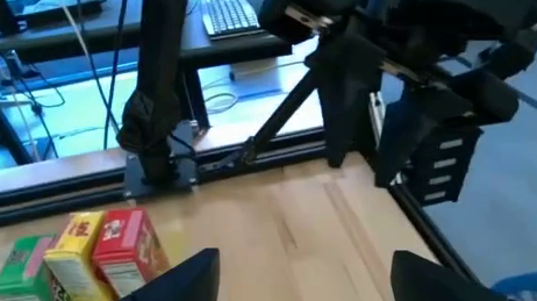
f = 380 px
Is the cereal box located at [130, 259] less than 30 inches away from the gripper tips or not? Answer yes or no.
yes
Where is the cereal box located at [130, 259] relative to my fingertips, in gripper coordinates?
left 6.2 inches; down 5.4 inches; forward 9.9 inches
